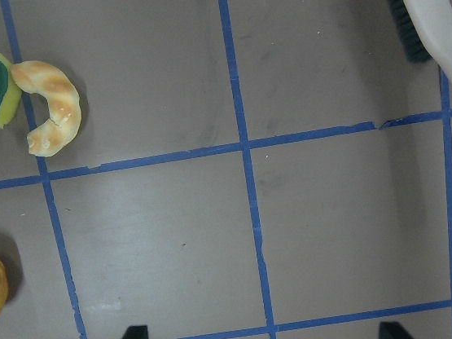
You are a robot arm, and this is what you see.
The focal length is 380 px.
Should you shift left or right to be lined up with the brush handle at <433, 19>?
right
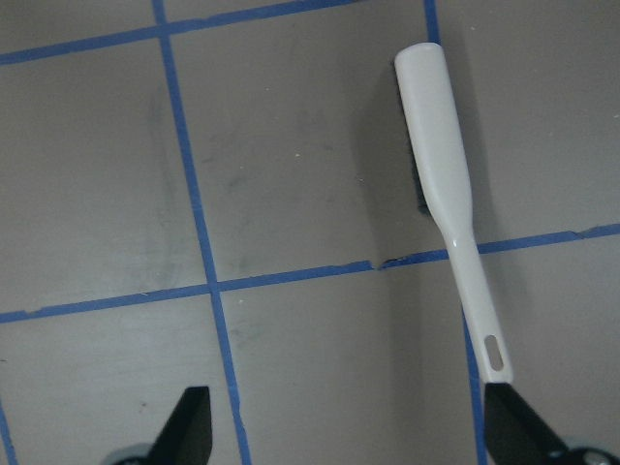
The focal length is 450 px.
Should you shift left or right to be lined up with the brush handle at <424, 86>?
right
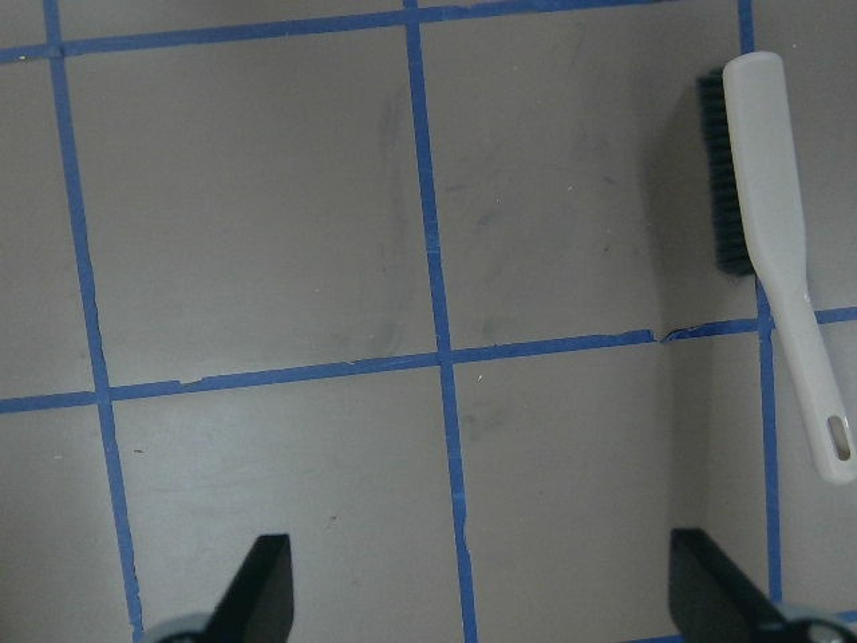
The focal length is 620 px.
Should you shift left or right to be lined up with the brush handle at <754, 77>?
right
